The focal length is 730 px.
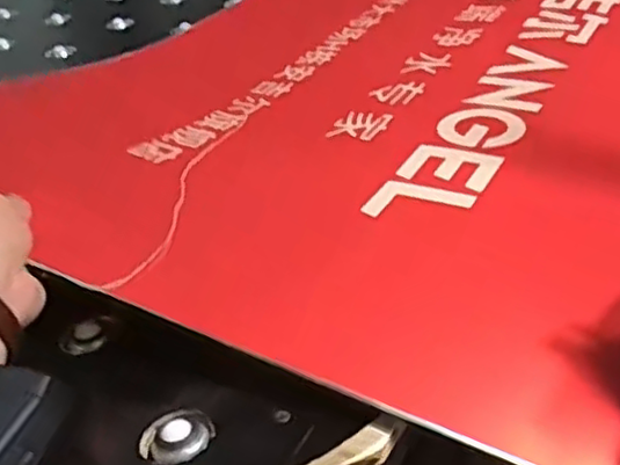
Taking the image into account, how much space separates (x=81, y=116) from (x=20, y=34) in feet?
1.092

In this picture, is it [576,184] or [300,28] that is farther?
[300,28]

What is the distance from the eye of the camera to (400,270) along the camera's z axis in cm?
41.5

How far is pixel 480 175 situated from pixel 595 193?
0.077 meters

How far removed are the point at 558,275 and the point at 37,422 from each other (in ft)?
0.869

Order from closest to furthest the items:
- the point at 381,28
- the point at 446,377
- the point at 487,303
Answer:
the point at 446,377
the point at 487,303
the point at 381,28

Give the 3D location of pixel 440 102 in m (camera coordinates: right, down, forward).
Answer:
(0.109, -0.104, 0.599)

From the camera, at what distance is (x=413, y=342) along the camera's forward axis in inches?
14.48

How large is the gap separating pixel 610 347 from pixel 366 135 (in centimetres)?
28.3

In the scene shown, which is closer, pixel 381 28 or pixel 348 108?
pixel 348 108

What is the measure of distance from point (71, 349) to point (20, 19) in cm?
72.9

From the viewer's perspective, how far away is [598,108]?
55.3 centimetres

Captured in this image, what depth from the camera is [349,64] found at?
708mm

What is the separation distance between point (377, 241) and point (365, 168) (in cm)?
9.2

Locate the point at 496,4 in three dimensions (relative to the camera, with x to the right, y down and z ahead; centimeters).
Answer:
(20.1, -23.9, 78.5)

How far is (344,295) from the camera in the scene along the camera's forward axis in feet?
1.319

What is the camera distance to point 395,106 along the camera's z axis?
0.610 m

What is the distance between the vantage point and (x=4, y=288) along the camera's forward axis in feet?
1.199

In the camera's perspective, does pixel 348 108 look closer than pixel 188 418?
No

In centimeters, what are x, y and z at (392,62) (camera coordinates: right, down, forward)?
(8.0, -15.4, 69.1)

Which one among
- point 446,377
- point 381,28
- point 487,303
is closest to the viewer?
point 446,377

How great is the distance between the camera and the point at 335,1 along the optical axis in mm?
941

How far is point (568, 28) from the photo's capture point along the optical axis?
0.707 meters
